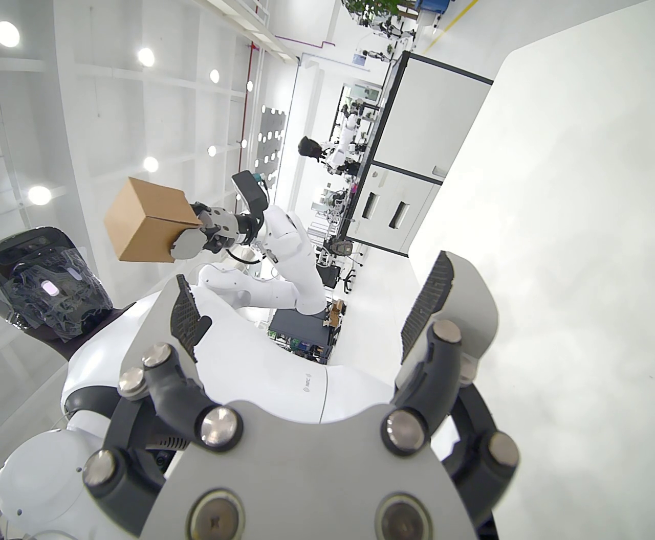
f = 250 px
Camera-to-surface at (394, 189) range?
Answer: 107.0 centimeters.
Camera-to-surface at (176, 165) range?
Answer: 454.1 centimeters.
Camera-to-surface at (535, 233) range?
Answer: 34.5 centimeters.
Camera-to-surface at (252, 297) range?
Answer: 69.0 centimeters.
Camera-to-surface at (530, 415) range?
Answer: 26.4 centimeters.
Camera-to-surface at (290, 53) range?
Answer: 585.2 centimeters.
Can you tell how far the surface at (553, 173) is from the camera?
Answer: 33.6 centimeters.
